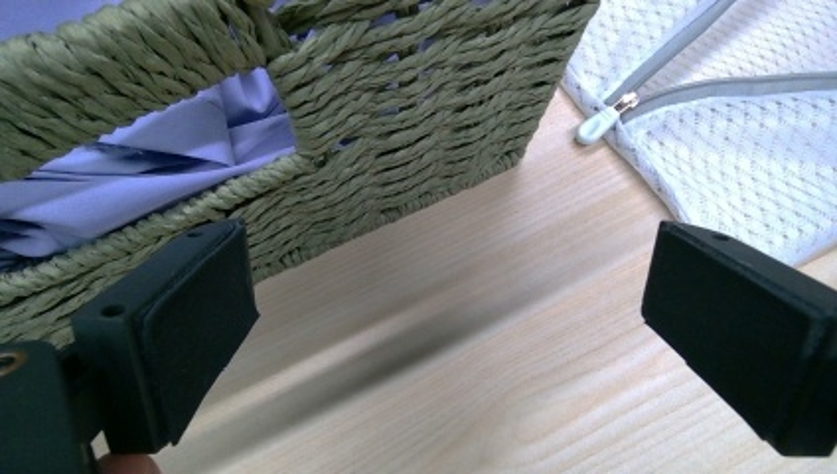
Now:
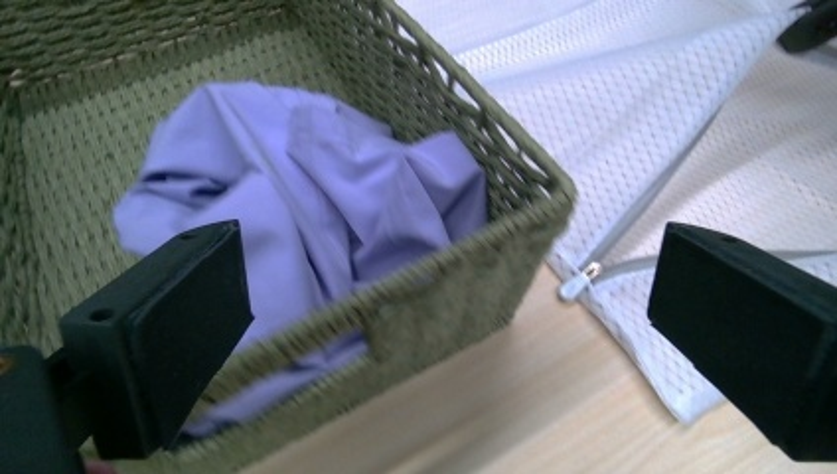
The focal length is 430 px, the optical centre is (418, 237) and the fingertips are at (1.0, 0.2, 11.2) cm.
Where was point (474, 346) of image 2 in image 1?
[468, 191]
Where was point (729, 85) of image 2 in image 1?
out of view
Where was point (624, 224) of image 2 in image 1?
[675, 45]
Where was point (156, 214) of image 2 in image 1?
out of view
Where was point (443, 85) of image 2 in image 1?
out of view
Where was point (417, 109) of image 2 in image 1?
out of view
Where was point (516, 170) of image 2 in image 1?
out of view
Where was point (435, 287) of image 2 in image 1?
[405, 31]
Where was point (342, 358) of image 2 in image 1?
[261, 160]
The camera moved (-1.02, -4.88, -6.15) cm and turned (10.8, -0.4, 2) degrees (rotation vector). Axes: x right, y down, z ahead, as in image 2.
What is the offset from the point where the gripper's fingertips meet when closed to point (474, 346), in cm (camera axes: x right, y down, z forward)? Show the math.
In image 1: (468, 191)
Lens distortion: small
Without the rotation = (468, 191) rotated by (-10.8, 0.4, -2) degrees = (471, 271)
Disparity in y = 271 - 346 = -75 px
Pixels from centre = 271 - 237 = 34 px
Depth = (focal length * move down - pixels from centre * move ahead) / disparity = (430 * (-4.88) - 34 * (-6.15)) / (-75) = (-2098.4 - (-209.1)) / (-75) = -1889.3 / (-75) = 25.2 cm
Right of the camera = (x - centre x) * depth / focal length = (474 - 418) * 25.2 / 430 = 3.3 cm
Down from the camera = (y - centre y) * depth / focal length = (346 - 237) * 25.2 / 430 = 6.4 cm
From the fingertips = (right, down, depth) - fingertips = (3.3, 6.4, 25.2) - (1.0, 0.2, 11.2) = (2.3, 6.2, 14.0) cm
Would closing now pinch that exact spot? no
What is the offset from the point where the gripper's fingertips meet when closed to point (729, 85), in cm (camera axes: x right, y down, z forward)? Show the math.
In image 1: out of view, so can't triangulate
Estimated depth ≈ 26.6 cm
Right of the camera ≈ 19.4 cm
Down from the camera ≈ -9.5 cm
From the fingertips = (right, down, depth) - fingertips = (19.4, -9.5, 26.6) - (1.0, 0.2, 11.2) = (18.4, -9.7, 15.4) cm
Would closing now pinch that exact spot? no
